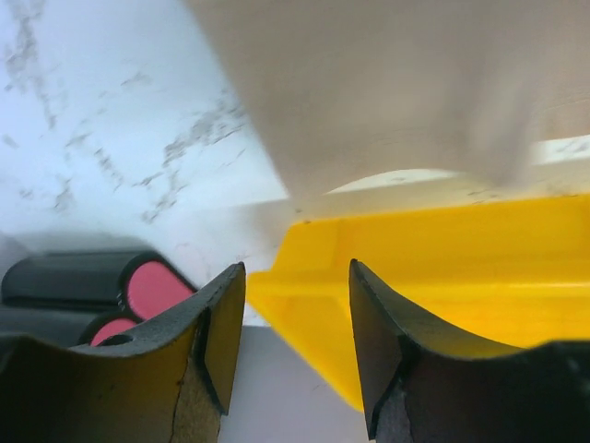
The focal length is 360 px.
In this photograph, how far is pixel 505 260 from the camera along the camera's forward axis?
165 mm

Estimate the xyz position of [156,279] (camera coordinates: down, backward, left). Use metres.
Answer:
(0.053, -0.338, 0.135)

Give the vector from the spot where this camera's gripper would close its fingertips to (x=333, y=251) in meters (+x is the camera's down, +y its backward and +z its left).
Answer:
(-0.002, -0.067, -0.021)

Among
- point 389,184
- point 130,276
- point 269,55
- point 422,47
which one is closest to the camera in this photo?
point 422,47

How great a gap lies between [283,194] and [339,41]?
0.107m

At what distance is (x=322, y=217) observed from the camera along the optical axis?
0.807 feet

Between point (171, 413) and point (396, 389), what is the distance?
0.152ft

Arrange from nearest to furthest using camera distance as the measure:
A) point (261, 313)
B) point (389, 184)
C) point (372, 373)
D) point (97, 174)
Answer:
1. point (372, 373)
2. point (389, 184)
3. point (261, 313)
4. point (97, 174)

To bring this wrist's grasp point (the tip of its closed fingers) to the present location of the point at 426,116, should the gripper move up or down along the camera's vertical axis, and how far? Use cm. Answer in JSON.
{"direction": "up", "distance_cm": 6.9}

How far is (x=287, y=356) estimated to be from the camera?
439mm

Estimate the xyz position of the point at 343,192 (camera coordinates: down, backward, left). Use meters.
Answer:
(-0.019, -0.223, -0.027)

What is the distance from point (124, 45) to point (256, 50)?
72 mm

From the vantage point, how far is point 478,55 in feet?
0.465

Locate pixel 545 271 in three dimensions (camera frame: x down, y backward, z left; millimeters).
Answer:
(20, -149, -102)

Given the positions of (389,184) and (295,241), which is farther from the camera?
(295,241)

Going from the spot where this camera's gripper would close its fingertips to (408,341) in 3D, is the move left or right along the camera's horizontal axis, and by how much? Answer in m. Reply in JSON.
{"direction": "right", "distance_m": 0.023}

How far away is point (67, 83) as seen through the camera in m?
0.211

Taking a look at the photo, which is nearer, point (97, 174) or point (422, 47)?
point (422, 47)

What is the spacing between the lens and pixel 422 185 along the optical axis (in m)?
0.203

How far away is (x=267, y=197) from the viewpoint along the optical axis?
0.245 m

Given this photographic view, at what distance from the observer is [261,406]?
0.413 m

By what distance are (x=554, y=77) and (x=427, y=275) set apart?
95 millimetres

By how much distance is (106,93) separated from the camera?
0.210 metres

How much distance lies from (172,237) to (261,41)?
0.206 meters

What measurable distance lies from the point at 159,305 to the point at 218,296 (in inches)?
10.44

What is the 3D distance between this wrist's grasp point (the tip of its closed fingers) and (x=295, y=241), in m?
0.094

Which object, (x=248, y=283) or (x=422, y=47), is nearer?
(x=422, y=47)
